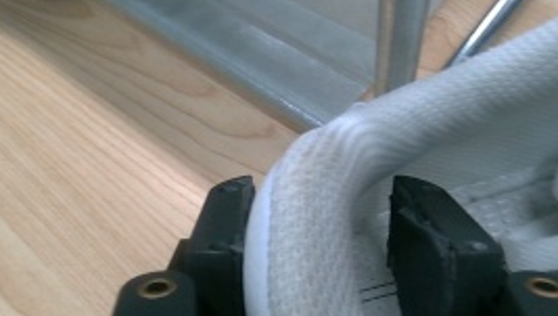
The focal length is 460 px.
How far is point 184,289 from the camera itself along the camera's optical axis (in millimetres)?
69

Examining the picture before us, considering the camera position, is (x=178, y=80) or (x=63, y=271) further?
(x=178, y=80)

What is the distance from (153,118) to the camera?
19.4cm

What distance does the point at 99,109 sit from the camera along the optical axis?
20.2 centimetres

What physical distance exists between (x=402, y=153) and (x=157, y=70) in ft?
0.468

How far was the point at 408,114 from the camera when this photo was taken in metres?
0.090

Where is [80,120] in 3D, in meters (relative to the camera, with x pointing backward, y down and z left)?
(-0.202, -0.016, 0.087)

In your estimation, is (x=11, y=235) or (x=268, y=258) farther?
(x=11, y=235)

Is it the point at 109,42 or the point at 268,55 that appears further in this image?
the point at 109,42

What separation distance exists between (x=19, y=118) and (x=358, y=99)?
152 mm

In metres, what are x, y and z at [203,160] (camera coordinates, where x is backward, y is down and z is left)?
(-0.181, 0.001, 0.030)

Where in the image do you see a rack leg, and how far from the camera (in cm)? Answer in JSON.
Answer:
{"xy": [406, 3], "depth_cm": 8.6}

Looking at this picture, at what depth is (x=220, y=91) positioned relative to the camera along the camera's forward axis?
0.194 m

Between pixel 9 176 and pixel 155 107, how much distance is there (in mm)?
70

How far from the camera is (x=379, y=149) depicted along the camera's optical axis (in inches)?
3.53

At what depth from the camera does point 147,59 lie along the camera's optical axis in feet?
0.686

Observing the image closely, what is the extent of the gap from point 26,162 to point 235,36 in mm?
105

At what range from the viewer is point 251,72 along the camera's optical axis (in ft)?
0.614
